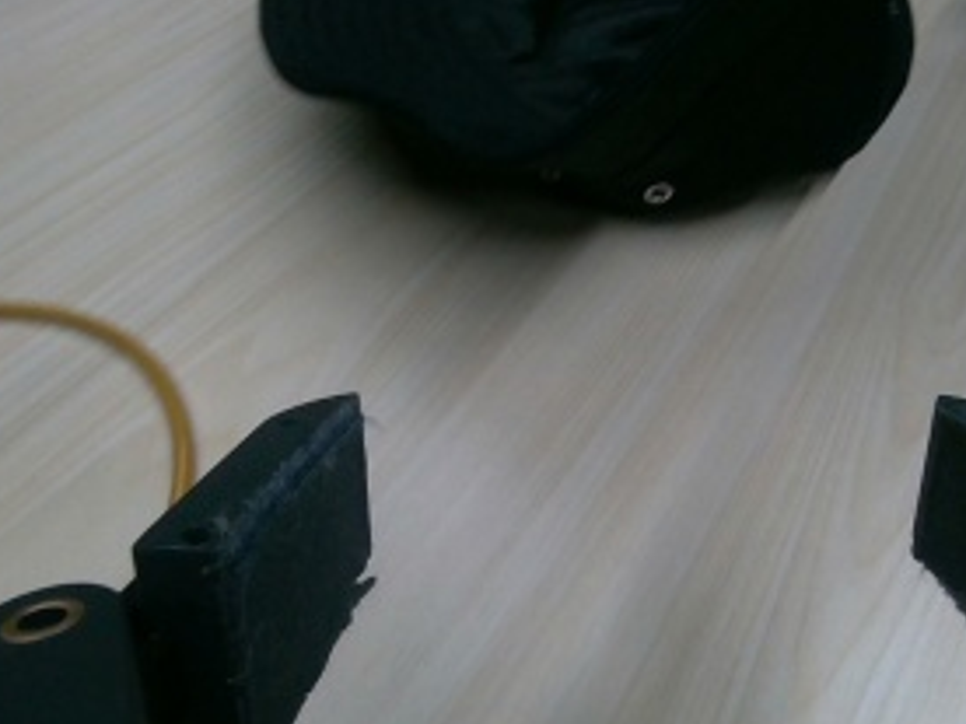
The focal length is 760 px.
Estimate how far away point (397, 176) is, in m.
0.287
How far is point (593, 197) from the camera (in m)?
0.270
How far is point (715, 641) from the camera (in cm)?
18.7
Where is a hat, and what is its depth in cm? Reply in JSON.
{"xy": [645, 89], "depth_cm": 21.4}
